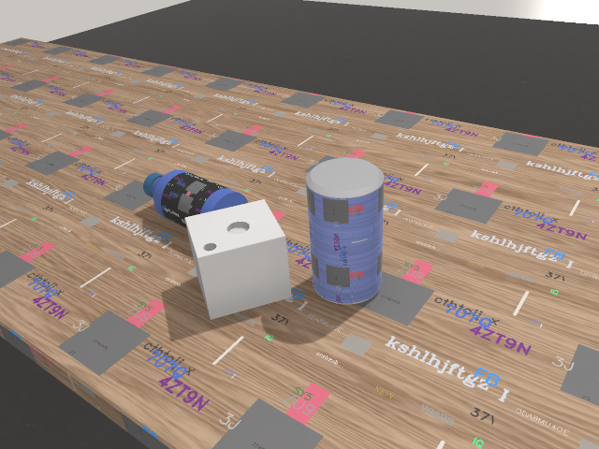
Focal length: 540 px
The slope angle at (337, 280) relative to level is 90 deg.
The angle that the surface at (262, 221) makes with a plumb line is 90 deg.
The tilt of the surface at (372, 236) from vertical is 0 deg.
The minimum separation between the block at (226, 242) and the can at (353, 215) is 2.3cm.
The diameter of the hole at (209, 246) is 1.2cm.
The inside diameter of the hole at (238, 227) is 2.1cm.
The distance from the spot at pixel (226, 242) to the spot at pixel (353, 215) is 11.5cm.
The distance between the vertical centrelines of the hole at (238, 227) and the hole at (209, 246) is 3.5cm.
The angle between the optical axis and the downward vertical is 56 deg.
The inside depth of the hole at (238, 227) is 0.6cm.
